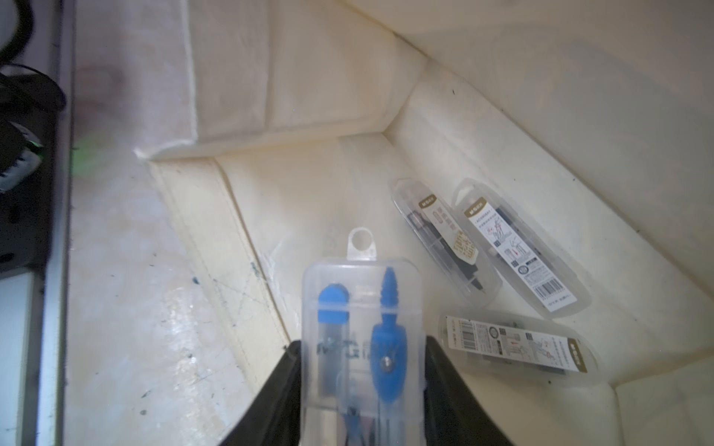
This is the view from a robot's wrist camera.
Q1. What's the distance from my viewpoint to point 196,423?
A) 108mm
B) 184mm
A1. B) 184mm

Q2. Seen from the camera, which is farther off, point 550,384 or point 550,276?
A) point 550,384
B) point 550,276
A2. B) point 550,276

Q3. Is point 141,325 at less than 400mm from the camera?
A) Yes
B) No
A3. A) Yes

